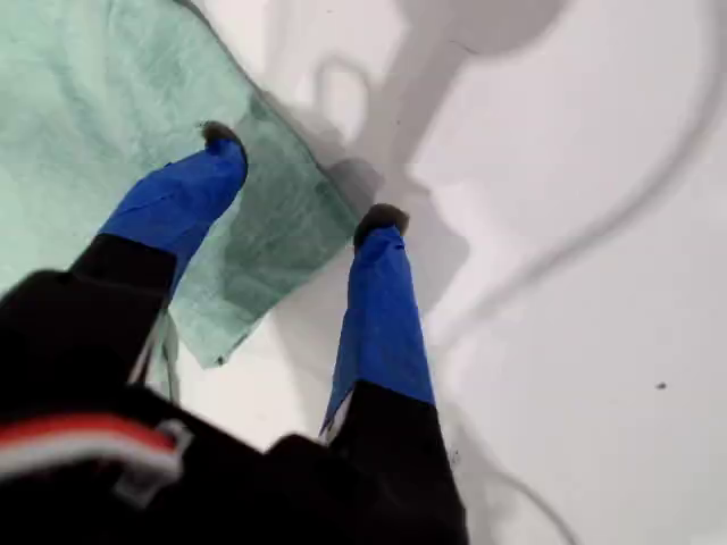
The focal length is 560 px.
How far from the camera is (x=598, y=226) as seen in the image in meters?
0.198

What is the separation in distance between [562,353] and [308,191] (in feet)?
0.394

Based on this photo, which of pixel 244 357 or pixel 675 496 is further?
pixel 244 357

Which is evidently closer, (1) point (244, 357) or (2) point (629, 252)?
(2) point (629, 252)

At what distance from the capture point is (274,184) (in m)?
0.237

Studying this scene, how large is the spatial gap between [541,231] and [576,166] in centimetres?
2.6

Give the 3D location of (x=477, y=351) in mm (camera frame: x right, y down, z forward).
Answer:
(47, 32, 225)

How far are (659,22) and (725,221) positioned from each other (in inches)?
2.66

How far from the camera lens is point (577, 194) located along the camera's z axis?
198 mm

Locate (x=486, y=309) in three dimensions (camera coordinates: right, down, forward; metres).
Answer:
(0.050, 0.015, 0.220)

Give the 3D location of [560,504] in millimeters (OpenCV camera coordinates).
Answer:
(80, 93, 225)

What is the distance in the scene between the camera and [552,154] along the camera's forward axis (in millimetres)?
199

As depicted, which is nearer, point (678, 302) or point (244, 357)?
point (678, 302)

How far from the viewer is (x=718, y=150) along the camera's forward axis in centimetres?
18.0

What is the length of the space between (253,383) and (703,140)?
0.213 m

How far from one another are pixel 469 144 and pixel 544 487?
140mm

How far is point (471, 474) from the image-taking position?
0.237 m

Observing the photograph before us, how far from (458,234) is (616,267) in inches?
2.26

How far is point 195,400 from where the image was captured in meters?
0.294

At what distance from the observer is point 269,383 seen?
0.272m

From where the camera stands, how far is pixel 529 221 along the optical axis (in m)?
0.207
